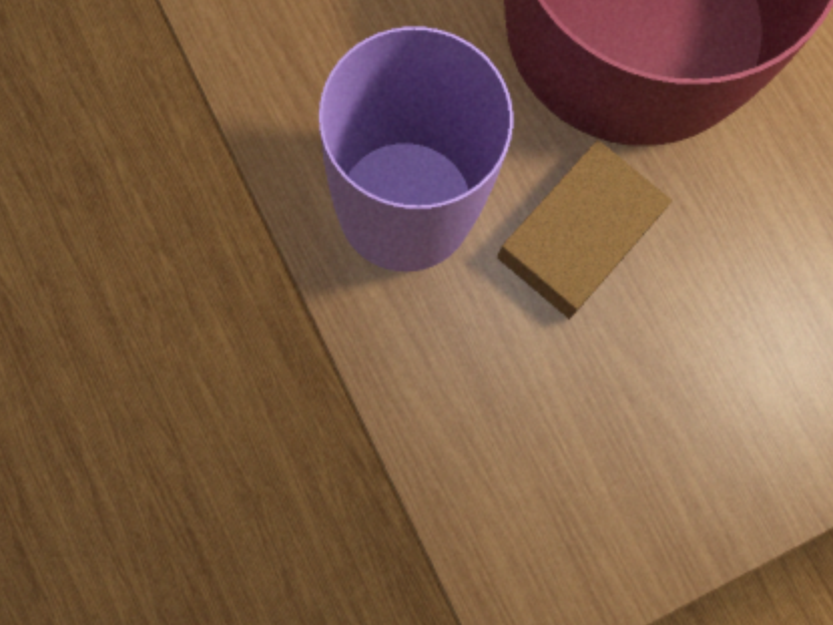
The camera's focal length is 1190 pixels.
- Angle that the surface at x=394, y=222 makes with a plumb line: 1°
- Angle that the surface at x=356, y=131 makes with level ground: 86°
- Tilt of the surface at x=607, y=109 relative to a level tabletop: 86°
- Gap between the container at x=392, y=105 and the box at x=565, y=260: 2.8 centimetres
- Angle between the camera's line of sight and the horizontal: 76°
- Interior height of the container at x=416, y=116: 19.1 centimetres
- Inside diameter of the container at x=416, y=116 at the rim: 13.0 centimetres
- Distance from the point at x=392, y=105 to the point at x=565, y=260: 18.7 centimetres
